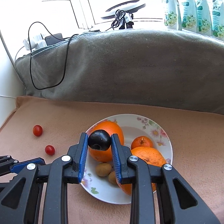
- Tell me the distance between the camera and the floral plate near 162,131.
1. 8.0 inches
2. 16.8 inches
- 1
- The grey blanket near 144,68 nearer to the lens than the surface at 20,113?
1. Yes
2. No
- 1
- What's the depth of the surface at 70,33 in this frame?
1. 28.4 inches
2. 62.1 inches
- 1
